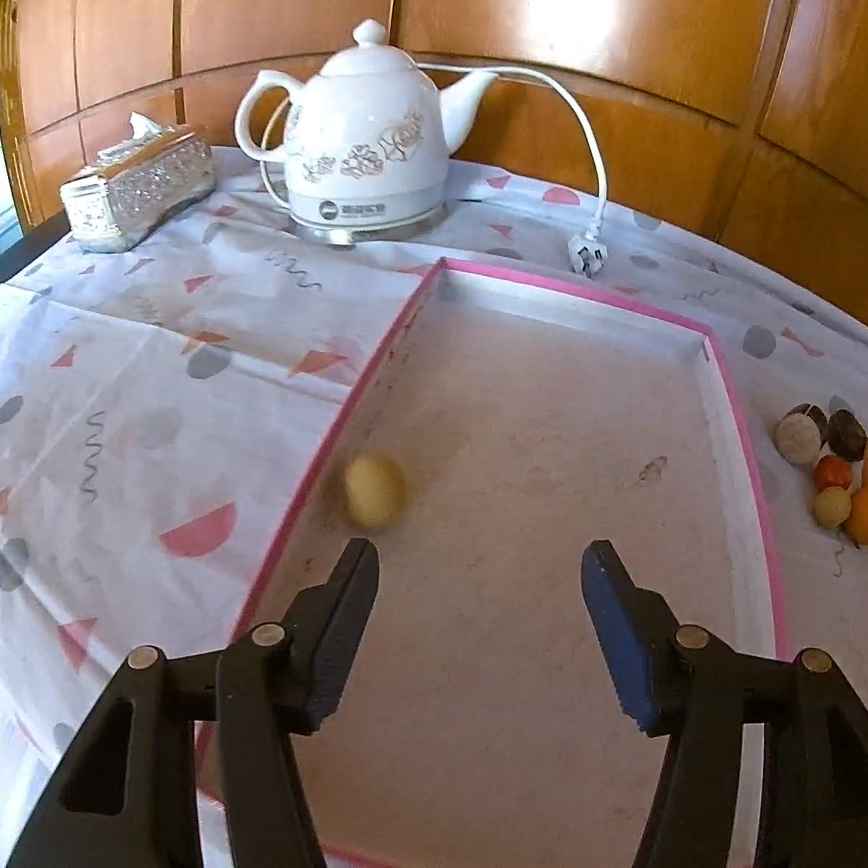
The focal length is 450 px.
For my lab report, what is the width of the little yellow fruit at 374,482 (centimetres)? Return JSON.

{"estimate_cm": 2.3}

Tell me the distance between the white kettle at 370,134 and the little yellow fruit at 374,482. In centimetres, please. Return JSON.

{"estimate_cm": 27.3}

